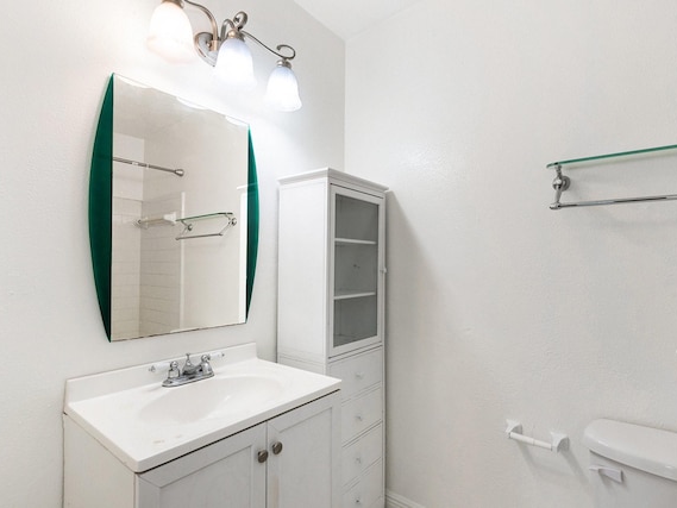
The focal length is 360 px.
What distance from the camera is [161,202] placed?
48.1 inches

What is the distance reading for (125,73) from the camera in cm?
114

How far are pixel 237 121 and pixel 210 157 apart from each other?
20 cm

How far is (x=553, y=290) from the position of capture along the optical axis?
50.7 inches

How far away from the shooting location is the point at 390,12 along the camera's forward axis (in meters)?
1.75

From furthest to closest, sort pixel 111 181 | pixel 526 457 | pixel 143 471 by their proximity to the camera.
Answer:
pixel 526 457 → pixel 111 181 → pixel 143 471

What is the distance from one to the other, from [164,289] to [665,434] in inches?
63.9

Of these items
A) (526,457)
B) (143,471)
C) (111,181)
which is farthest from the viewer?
(526,457)

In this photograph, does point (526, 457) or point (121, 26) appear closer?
point (121, 26)

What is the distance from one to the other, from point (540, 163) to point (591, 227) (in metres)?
0.30

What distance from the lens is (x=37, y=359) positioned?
0.96 m

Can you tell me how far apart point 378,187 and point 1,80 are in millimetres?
1280

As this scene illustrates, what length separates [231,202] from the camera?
1429 millimetres

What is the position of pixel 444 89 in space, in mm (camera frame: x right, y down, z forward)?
(475, -732, 1583)

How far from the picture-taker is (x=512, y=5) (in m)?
1.40

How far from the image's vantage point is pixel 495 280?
4.68 feet

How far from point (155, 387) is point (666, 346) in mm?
1597

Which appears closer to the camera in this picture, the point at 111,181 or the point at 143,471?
the point at 143,471

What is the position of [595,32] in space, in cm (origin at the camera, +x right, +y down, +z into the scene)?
(90, -77, 121)

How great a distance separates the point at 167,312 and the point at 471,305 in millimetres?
1164

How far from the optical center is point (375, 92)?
183 centimetres

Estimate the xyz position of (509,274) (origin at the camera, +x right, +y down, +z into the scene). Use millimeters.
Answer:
(677, 80, 1389)

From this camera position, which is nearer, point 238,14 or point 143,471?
point 143,471
